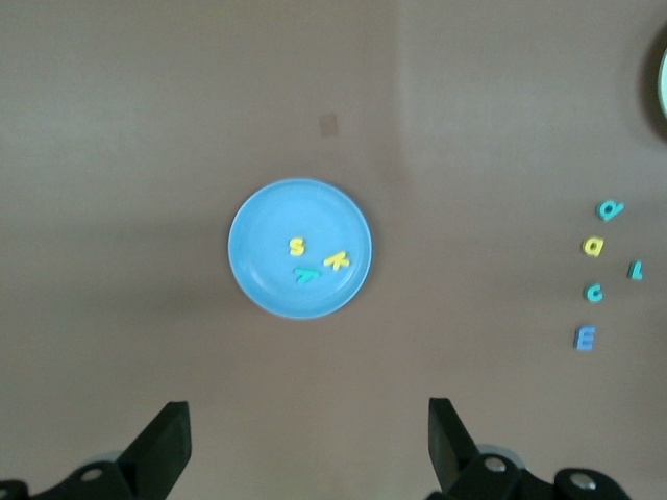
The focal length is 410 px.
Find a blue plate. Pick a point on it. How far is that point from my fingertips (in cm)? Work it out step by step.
Where the fingertips would meet: at (311, 407), depth ≈ 16.4 cm
Blue plate: at (299, 249), depth ≈ 57.3 cm
Forward = object depth - fingertip depth = 57.3 - 16.4 = 40.9 cm
Right of the fingertips ≈ -4.2 cm
Down from the fingertips ≈ -6.9 cm
Straight-line distance = √(forward² + right² + down²) = √(40.9² + (-4.2)² + (-6.9)²) = 41.7 cm
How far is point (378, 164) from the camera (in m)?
0.557
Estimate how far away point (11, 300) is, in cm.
59.6
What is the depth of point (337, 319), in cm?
60.8
